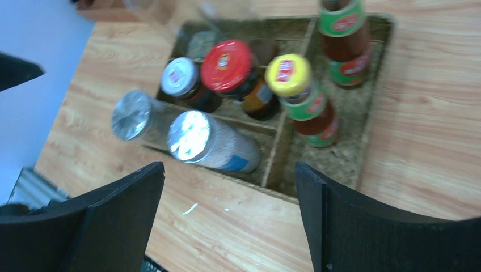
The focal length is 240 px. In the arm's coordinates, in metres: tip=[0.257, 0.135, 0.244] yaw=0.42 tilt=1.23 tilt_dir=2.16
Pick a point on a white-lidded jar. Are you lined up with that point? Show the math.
White-lidded jar: pixel (206, 143)
Where the gripper would land, going straight down: (303, 195)
Gap right in the image ≈ -0.067 m
Gap up in the image ≈ 0.045 m
Image right, in the arm's axes = (cos(yaw), sin(yaw)) = (cos(0.42), sin(0.42)) = (0.913, 0.408)
Image up, in the arm's axes = (-sin(yaw), cos(yaw)) = (-0.408, 0.913)
Move = gap right · image right + gap up · image up = -0.067 · (0.913, 0.408) + 0.045 · (-0.408, 0.913) = (-0.080, 0.014) m
New position = tip + move = (0.257, 0.135) + (-0.080, 0.014) = (0.177, 0.149) m
Length of the move = √((-0.080)² + 0.014²) = 0.081 m
Lined up (within 0.02 m)? 0.081 ≥ 0.02, so no
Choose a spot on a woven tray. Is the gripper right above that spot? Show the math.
Woven tray: pixel (338, 160)
Where the gripper would land, going straight down: (303, 195)
Gap right in the image ≈ 0.052 m
Gap up in the image ≈ 0.046 m
Image right, in the arm's axes = (cos(yaw), sin(yaw)) = (cos(0.42), sin(0.42)) = (0.913, 0.408)
Image up, in the arm's axes = (-sin(yaw), cos(yaw)) = (-0.408, 0.913)
Move = gap right · image right + gap up · image up = 0.052 · (0.913, 0.408) + 0.046 · (-0.408, 0.913) = (0.029, 0.063) m
New position = tip + move = (0.257, 0.135) + (0.029, 0.063) = (0.286, 0.198) m
Length of the move = √(0.029² + 0.063²) = 0.069 m
Lined up (within 0.02 m)? 0.069 ≥ 0.02, so no
